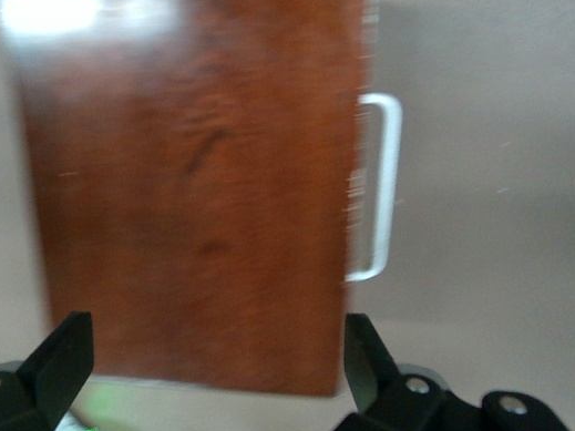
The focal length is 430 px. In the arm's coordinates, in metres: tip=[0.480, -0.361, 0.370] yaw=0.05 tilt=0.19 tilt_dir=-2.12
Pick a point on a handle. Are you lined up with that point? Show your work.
Handle: at (388, 104)
Spot straight below the gripper: (254, 203)
Gap right in the image ≈ 0.140 m
Gap up in the image ≈ 0.053 m
Image right, in the arm's axes = (cos(yaw), sin(yaw)) = (cos(0.05), sin(0.05)) = (0.999, 0.050)
Image up, in the arm's axes = (-sin(yaw), cos(yaw)) = (-0.050, 0.999)
Move = gap right * image right + gap up * image up = 0.140 * (0.999, 0.050) + 0.053 * (-0.050, 0.999) = (0.137, 0.060) m
New position = tip + move = (0.480, -0.361) + (0.137, 0.060) = (0.617, -0.301) m
Length of the move = sqrt(0.137^2 + 0.060^2) = 0.150 m
Lined up (within 0.02 m)? 0.150 >= 0.02, so no
